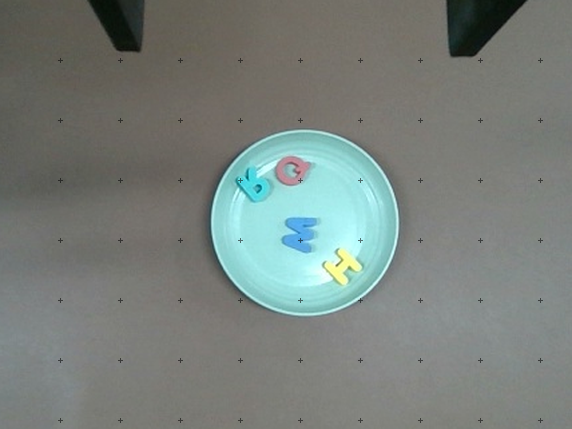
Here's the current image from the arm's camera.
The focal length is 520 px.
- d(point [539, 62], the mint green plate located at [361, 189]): 26.1 centimetres.
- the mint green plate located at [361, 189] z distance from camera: 57.0 centimetres.
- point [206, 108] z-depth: 58.8 centimetres.
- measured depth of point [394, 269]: 56.9 centimetres.
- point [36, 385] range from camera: 53.6 centimetres.
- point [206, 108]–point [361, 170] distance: 18.8 centimetres.
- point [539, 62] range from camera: 61.2 centimetres.
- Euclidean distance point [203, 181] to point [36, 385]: 28.3 centimetres.
